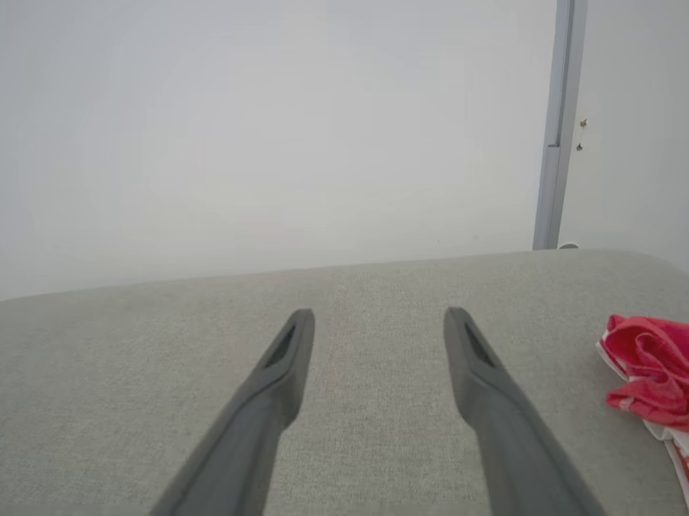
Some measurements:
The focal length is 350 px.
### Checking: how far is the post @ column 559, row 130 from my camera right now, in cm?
The post @ column 559, row 130 sits about 54.1 cm away.

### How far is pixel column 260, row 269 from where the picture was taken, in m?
Close to 0.711 m.

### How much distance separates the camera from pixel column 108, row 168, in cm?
Maybe 63.4 cm.

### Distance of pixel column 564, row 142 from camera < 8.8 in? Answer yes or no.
No

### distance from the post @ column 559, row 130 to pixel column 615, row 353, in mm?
Approximately 465 mm.

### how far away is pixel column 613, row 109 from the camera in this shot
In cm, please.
That's 51.2 cm.

